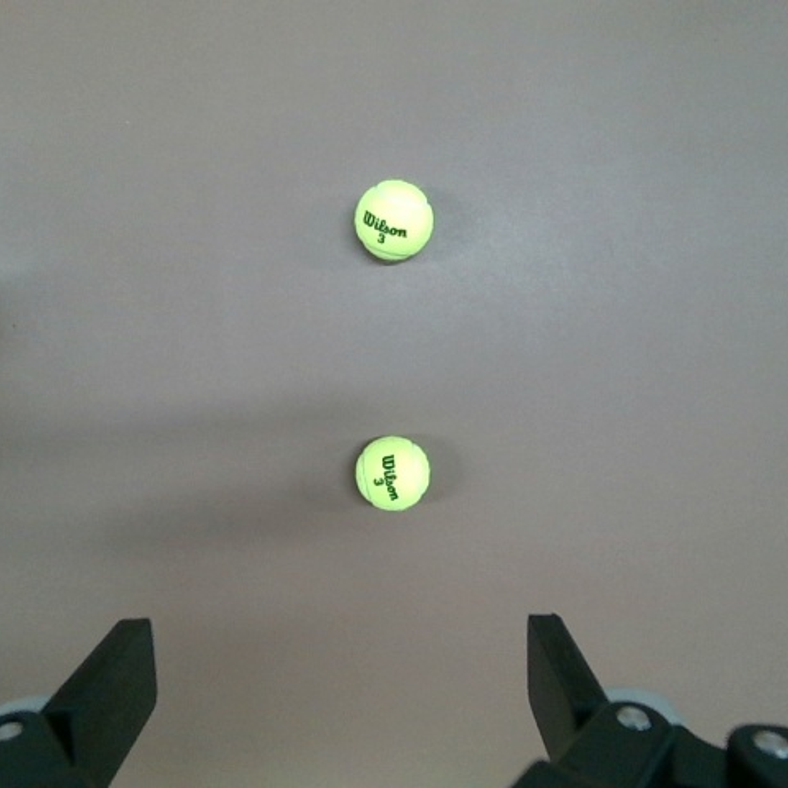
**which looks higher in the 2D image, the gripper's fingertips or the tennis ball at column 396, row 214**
the tennis ball at column 396, row 214

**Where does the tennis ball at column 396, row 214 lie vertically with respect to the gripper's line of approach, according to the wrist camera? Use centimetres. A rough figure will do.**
up: 17 cm

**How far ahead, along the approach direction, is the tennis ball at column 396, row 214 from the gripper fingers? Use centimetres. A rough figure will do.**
40 cm

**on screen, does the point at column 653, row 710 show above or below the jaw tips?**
below

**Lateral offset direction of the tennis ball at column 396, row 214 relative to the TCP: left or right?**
right

